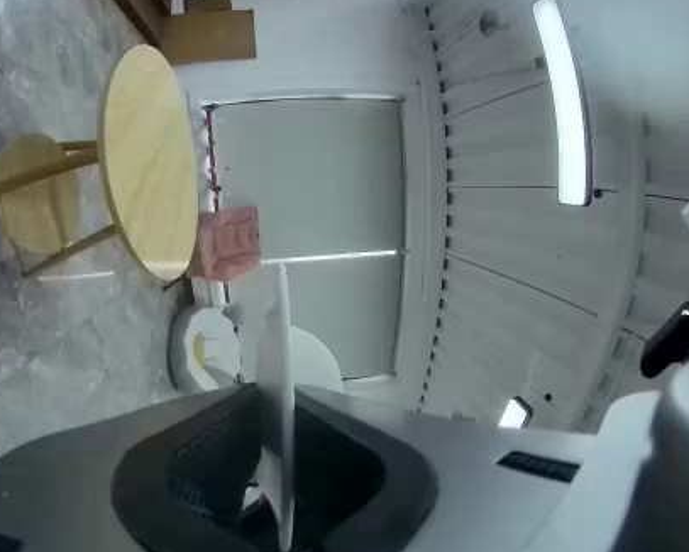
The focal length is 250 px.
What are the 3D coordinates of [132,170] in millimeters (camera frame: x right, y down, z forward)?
(-373, -195, 334)

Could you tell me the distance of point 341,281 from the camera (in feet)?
8.424

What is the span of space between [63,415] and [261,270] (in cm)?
188.2

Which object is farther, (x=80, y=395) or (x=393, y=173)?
(x=393, y=173)

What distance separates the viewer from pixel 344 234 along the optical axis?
8.189 ft

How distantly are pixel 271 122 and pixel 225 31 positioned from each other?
0.975m

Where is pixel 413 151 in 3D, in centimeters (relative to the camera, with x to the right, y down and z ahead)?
(72.7, -119.4, 242.4)

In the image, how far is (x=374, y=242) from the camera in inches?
102.99

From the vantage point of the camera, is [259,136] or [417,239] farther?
[417,239]

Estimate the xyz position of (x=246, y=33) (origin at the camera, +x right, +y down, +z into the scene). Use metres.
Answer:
(-0.715, -2.184, 1.605)

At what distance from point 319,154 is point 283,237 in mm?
855

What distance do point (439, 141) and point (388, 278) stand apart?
1432 millimetres

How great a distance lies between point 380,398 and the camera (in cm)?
293.0

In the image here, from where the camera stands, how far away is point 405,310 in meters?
2.781

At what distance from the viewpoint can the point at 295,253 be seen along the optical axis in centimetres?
238.4

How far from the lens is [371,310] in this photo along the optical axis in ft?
8.990

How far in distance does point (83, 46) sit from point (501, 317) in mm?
3293

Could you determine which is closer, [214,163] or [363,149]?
[214,163]

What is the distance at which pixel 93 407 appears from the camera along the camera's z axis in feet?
2.537

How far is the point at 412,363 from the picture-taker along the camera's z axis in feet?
9.513

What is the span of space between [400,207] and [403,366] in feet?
5.630
